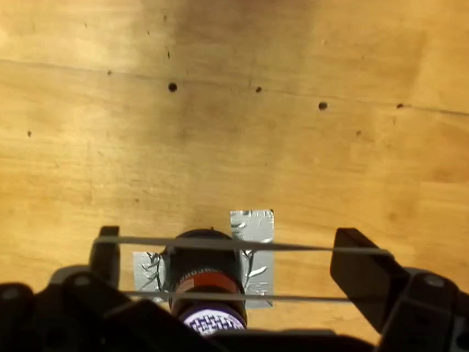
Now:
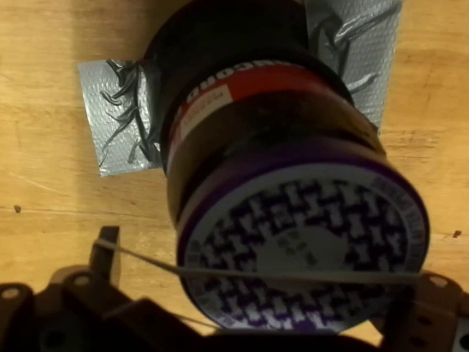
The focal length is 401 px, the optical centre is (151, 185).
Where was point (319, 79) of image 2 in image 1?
[227, 279]
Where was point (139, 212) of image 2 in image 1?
hidden
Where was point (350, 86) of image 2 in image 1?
[254, 272]
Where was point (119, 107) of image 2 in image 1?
[149, 272]
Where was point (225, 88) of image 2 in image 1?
[192, 280]
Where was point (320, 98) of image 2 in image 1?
[222, 289]
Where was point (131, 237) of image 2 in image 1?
hidden
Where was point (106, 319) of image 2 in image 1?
on the gripper
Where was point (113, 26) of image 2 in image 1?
[151, 238]
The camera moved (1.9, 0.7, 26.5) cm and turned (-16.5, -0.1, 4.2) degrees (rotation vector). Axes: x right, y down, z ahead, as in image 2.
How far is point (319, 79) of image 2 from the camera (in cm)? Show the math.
In image 1: (227, 279)
Lens distortion: small
Corrected for the turn = (227, 279) rotated by (16.5, 0.1, -4.2) degrees = (228, 156)
Disparity in x = 228 − 319 = -91 px
Pixels from centre = 228 − 151 = 77 px
Depth = (focal length × move right − pixels from centre × move ahead) / disparity = (401 × 1.9 − 77 × 26.5) / (-91) = (761.9 − 2040.5) / (-91) = -1278.6 / (-91) = 14.1 cm
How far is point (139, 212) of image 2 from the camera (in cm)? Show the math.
In image 1: hidden, so can't triangulate
Estimated depth ≈ 26.2 cm
